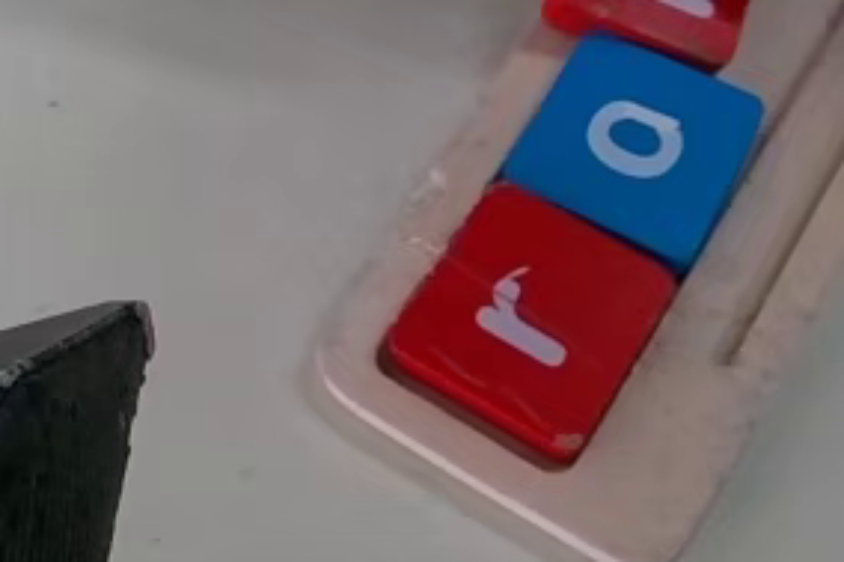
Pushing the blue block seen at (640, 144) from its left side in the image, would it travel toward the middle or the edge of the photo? the edge
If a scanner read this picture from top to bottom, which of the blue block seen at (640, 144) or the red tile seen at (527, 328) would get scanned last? the red tile
